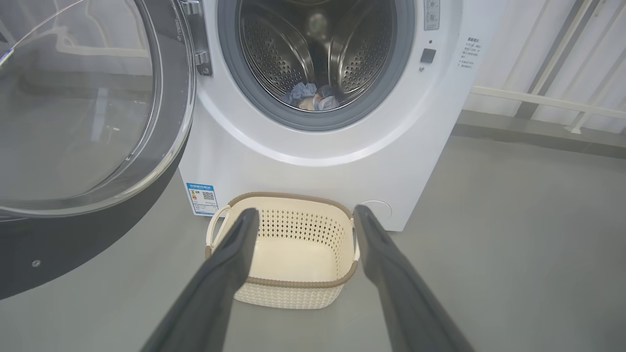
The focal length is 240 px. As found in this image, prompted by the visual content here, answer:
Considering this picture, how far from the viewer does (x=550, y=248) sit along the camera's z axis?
660 millimetres

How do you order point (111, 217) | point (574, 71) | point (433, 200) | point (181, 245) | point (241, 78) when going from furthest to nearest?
1. point (574, 71)
2. point (433, 200)
3. point (181, 245)
4. point (241, 78)
5. point (111, 217)

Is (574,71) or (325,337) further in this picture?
(574,71)

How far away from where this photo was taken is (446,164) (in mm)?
1005

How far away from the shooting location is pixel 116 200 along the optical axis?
8.51 inches

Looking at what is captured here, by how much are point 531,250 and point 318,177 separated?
644 millimetres

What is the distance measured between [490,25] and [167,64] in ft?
1.55

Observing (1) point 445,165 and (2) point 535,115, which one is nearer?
(1) point 445,165

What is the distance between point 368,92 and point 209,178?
393 millimetres

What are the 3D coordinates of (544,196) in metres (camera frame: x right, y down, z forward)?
(0.868, 0.090, 0.869)

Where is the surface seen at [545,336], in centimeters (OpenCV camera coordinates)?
(47.4, 33.5, 46.1)

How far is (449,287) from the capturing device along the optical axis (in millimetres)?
540

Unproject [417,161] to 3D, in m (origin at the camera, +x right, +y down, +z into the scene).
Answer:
(0.223, -0.023, 0.510)

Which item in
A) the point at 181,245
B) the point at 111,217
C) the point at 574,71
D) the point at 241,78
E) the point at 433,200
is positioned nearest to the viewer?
the point at 111,217

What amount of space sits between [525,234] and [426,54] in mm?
659

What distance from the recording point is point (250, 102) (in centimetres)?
46.0

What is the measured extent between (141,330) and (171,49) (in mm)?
483

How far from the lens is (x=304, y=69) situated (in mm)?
697

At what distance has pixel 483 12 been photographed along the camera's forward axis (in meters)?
0.35

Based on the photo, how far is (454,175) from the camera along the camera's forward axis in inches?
36.79

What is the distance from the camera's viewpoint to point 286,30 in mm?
643

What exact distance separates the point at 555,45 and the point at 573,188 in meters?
0.71
